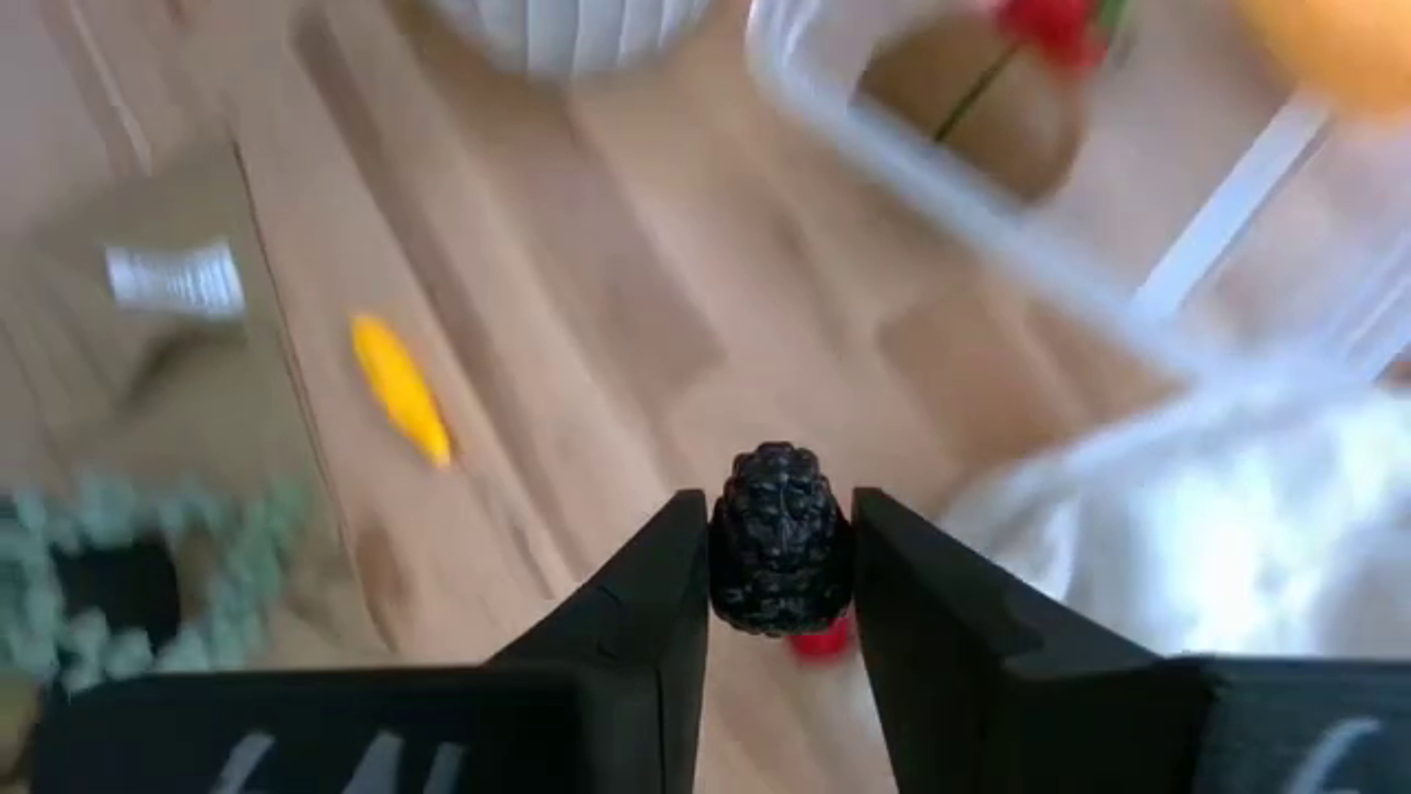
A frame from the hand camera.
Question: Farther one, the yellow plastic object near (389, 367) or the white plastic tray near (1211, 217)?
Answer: The yellow plastic object

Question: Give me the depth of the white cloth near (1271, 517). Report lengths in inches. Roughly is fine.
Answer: Roughly 7 in

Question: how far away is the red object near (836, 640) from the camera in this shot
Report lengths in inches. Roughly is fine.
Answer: Roughly 9 in

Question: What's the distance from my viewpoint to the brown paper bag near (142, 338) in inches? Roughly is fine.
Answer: Roughly 11 in

